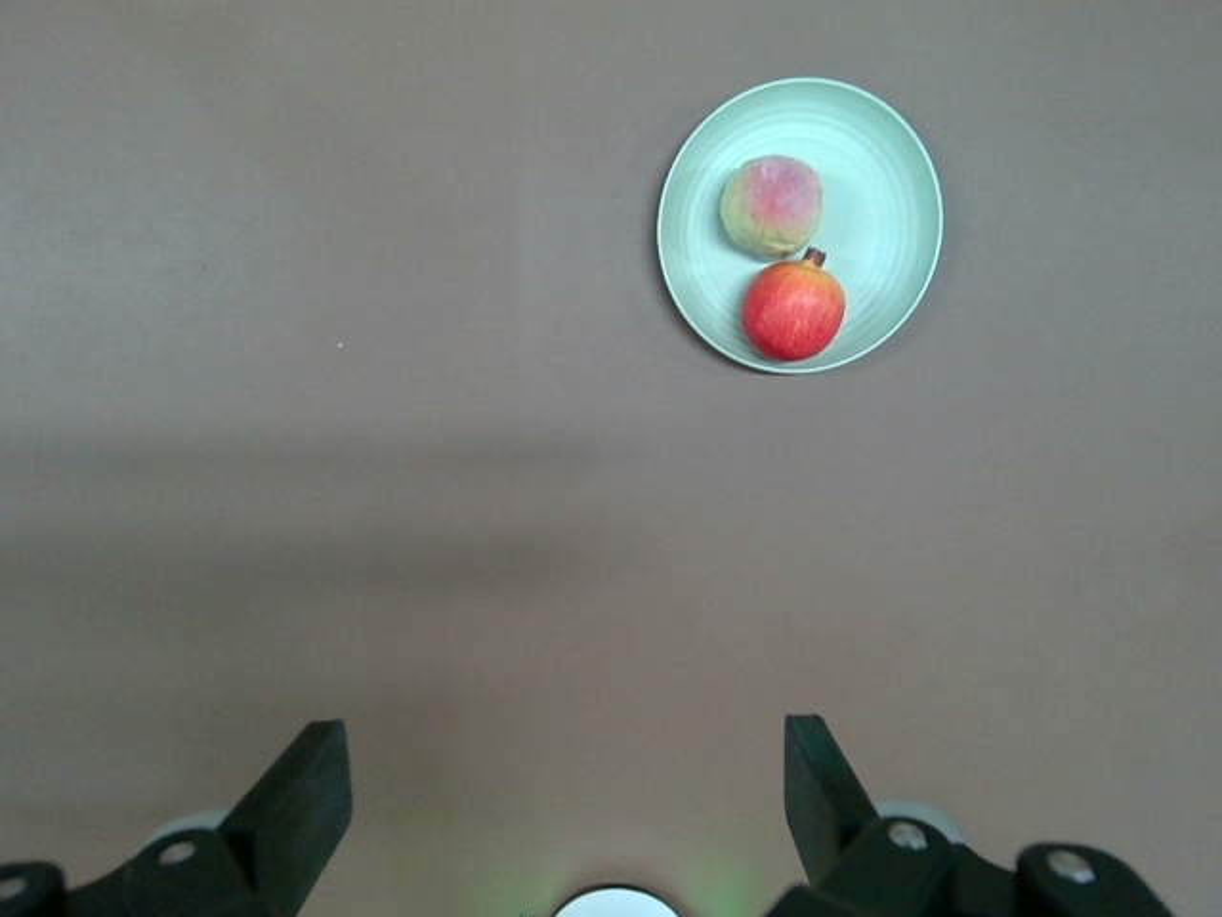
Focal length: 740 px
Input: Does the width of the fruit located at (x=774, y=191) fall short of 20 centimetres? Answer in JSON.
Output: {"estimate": true}
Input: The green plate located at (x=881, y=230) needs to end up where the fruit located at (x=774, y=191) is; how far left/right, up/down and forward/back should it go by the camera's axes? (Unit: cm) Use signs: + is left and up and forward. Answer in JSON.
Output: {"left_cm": 10.0, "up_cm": 0.9, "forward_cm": -5.9}
